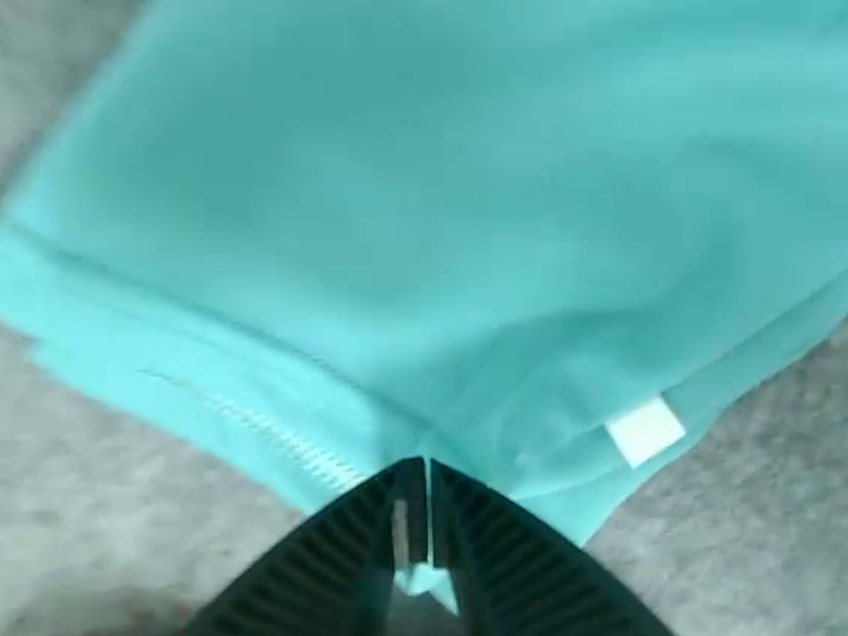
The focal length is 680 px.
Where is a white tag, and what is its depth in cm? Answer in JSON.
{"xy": [643, 433], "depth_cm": 14.8}
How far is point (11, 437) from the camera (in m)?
0.17
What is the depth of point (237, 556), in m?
0.18
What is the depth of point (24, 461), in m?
0.17
